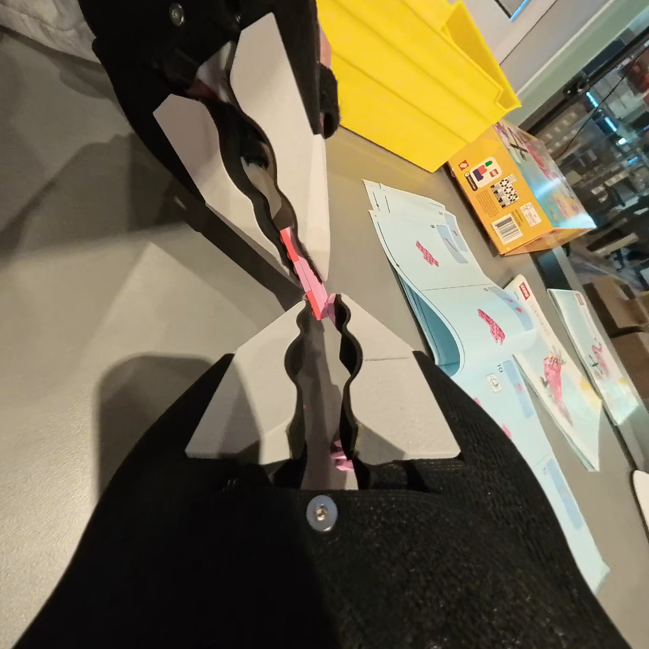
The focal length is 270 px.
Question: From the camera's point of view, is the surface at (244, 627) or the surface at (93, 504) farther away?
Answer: the surface at (93, 504)

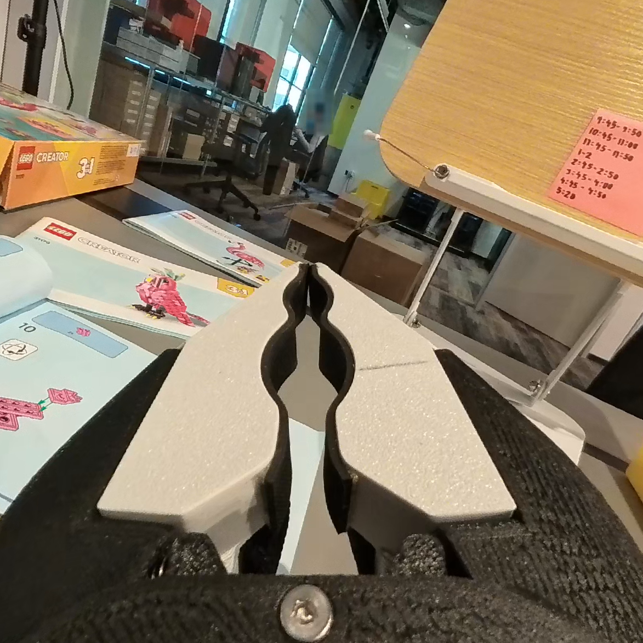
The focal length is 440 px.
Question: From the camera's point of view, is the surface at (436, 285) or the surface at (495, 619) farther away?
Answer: the surface at (436, 285)

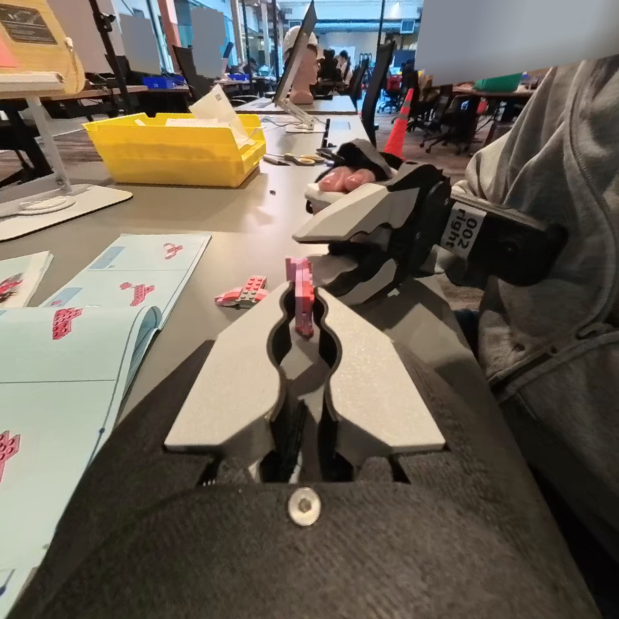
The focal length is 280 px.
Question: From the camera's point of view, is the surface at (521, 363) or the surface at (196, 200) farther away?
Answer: the surface at (196, 200)

